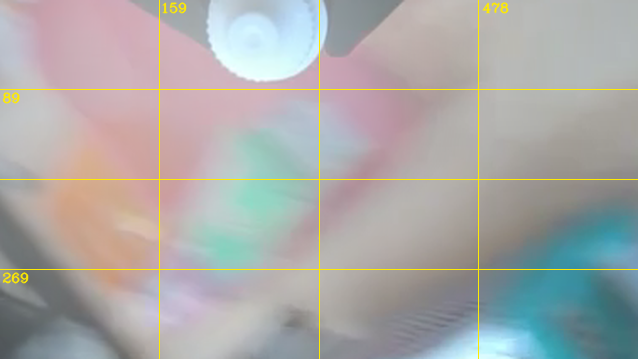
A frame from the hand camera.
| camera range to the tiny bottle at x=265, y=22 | 71 mm |
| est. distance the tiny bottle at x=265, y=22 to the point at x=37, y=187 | 607 mm |
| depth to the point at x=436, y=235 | 353 mm |
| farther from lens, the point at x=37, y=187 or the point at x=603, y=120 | the point at x=37, y=187 |
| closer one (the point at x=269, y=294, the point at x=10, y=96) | the point at x=269, y=294 |
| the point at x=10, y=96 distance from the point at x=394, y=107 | 430 mm |
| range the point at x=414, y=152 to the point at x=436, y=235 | 57 mm |
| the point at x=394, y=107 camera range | 317 mm |
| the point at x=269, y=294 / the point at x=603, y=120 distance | 298 mm |
